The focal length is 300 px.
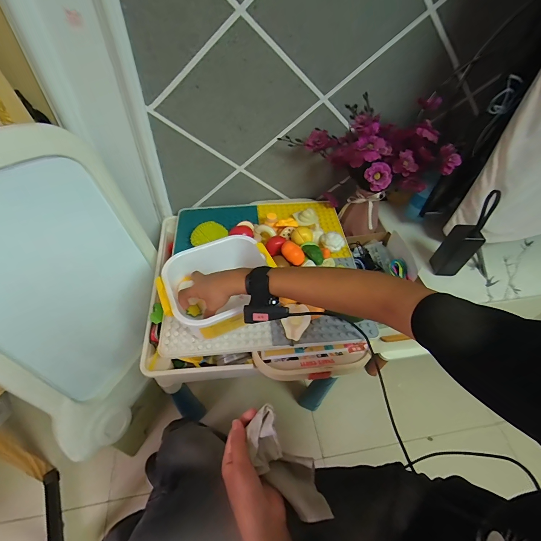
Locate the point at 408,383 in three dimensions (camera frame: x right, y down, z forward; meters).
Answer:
(0.470, 0.384, 1.007)

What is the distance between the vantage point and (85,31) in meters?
0.50

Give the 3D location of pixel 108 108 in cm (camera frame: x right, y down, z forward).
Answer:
(-32.9, -32.9, 60.1)

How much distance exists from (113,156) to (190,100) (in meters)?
0.22

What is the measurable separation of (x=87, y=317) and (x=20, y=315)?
0.429 ft

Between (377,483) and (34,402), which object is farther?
(34,402)

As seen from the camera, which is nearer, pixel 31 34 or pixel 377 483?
pixel 377 483

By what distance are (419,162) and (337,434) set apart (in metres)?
0.79

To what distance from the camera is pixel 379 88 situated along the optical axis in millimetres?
631

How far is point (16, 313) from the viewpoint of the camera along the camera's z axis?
0.55m

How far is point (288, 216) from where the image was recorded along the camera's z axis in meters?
0.79

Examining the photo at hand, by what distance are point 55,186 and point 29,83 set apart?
0.599ft

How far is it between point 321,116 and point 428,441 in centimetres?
97.3

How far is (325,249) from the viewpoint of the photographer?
66.5 centimetres

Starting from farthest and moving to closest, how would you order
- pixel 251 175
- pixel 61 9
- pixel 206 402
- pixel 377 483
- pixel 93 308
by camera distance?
pixel 206 402 → pixel 251 175 → pixel 93 308 → pixel 61 9 → pixel 377 483

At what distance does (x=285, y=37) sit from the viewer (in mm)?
577

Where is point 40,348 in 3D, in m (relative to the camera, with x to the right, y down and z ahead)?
(-0.460, 0.155, 0.592)

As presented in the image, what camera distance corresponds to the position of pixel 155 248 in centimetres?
78.2

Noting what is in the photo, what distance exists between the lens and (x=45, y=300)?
0.60 metres

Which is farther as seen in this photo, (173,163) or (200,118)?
(173,163)

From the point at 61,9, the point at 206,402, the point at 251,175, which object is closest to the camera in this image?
the point at 61,9

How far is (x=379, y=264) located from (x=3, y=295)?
0.77 metres

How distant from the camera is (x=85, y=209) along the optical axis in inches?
24.64
